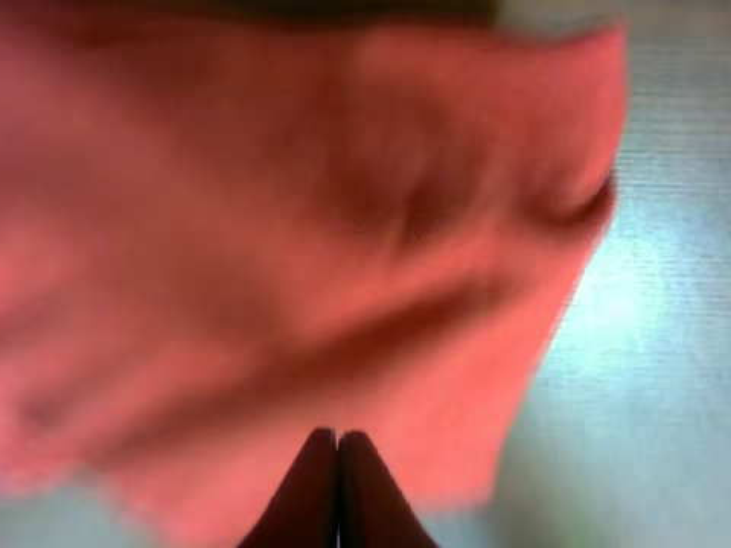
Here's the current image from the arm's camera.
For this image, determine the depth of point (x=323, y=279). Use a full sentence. Point (x=323, y=279) is at a depth of 5.8 in.
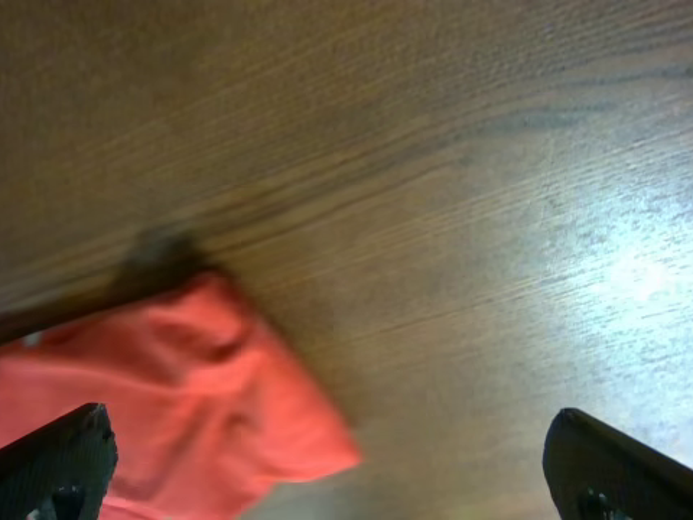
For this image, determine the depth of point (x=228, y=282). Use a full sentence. Point (x=228, y=282) is at a depth of 9.6 in.
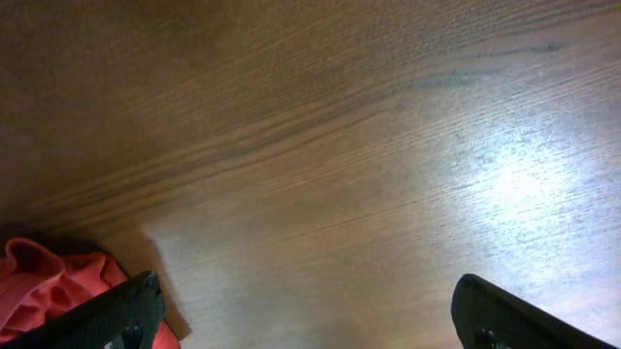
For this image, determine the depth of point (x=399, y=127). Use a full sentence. Point (x=399, y=127) is at a depth of 8.5 in.
